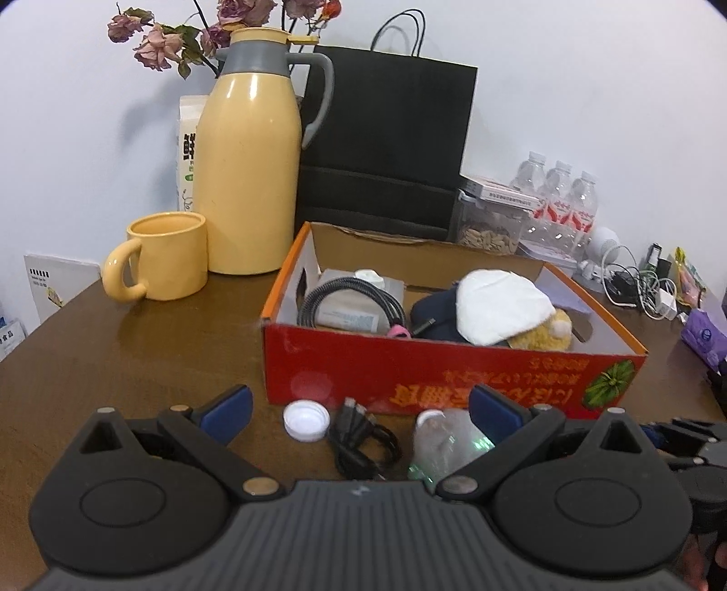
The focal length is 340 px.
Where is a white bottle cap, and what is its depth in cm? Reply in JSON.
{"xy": [306, 421], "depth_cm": 20.8}
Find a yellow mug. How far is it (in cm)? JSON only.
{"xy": [159, 264], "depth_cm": 30.4}
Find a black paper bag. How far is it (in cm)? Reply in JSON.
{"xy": [386, 146], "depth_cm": 46.3}
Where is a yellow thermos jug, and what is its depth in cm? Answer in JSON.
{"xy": [250, 164], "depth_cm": 34.5}
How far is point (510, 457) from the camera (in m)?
0.068
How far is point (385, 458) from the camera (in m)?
0.199
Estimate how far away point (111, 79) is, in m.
0.480
